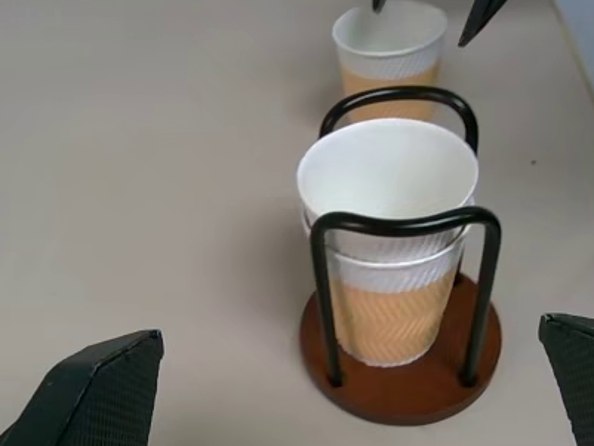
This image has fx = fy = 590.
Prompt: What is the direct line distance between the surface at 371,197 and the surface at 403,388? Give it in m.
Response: 0.092 m

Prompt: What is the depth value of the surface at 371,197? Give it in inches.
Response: 10.6 in

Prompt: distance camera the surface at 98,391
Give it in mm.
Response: 75 mm

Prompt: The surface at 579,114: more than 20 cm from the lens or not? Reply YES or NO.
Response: YES

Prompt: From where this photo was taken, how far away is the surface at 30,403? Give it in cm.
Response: 7.0 cm

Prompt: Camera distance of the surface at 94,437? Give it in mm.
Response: 71 mm

